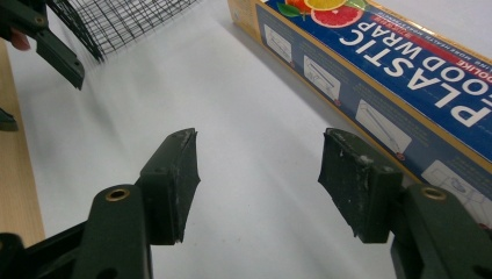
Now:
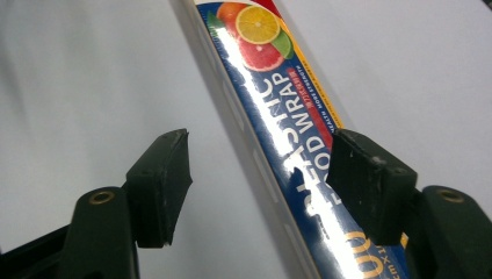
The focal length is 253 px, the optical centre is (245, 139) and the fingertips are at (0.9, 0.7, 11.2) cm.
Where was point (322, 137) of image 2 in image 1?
[438, 55]
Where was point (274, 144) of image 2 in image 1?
[389, 75]
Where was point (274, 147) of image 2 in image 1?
[391, 76]
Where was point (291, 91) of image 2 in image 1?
[383, 30]
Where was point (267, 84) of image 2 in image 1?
[356, 33]
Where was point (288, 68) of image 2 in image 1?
[371, 16]
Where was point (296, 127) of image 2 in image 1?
[404, 55]
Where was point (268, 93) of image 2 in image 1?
[361, 39]
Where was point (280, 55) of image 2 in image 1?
[357, 9]
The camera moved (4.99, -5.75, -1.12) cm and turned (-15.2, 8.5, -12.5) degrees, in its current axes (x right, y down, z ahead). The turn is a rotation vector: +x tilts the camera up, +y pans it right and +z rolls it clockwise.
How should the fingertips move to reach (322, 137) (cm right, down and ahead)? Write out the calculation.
Same point in image 1: (438, 55)
Lens distortion: small
Without the rotation = (438, 55) rotated by (15.2, -8.5, 12.5) degrees = (420, 28)
Disparity in y = 28 − 137 = -109 px
Pixels from centre = 28 − 139 = -111 px
Depth = (focal length × move down − pixels from centre × move ahead) ÷ disparity = (253 × (-5.75) − (-111) × (-1.12)) ÷ (-109) = (-1454.75 − 124.32) ÷ (-109) = -1579.07 ÷ (-109) = 14.5 cm
Right of the camera = (x − centre x) × depth ÷ focal length = (322 − 245) × 14.5 ÷ 253 = 4.4 cm
Down from the camera = (y − centre y) × depth ÷ focal length = (137 − 139) × 14.5 ÷ 253 = -0.1 cm
Offset = (right, down, depth) − fingertips = (4.4, -0.1, 14.5) − (0.9, 0.7, 11.2) = (3.5, -0.8, 3.3) cm
If I closed now, would that point be between the fingertips? no
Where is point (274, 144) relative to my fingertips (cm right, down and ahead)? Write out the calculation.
Same point in image 1: (389, 75)
Lens distortion: small
Without the rotation = (389, 75) rotated by (15.2, -8.5, 12.5) degrees = (371, 36)
Disparity in y = 36 − 144 = -108 px
Pixels from centre = 36 − 139 = -103 px
Depth = (focal length × move down − pixels from centre × move ahead) ÷ disparity = (253 × (-5.75) − (-103) × (-1.12)) ÷ (-108) = (-1454.75 − 115.36) ÷ (-108) = -1570.11 ÷ (-108) = 14.5 cm
Right of the camera = (x − centre x) × depth ÷ focal length = (274 − 245) × 14.5 ÷ 253 = 1.7 cm
Down from the camera = (y − centre y) × depth ÷ focal length = (144 − 139) × 14.5 ÷ 253 = 0.3 cm
Offset = (right, down, depth) − fingertips = (1.7, 0.3, 14.5) − (0.9, 0.7, 11.2) = (0.8, -0.4, 3.3) cm
If I closed now, would that point be between the fingertips? no
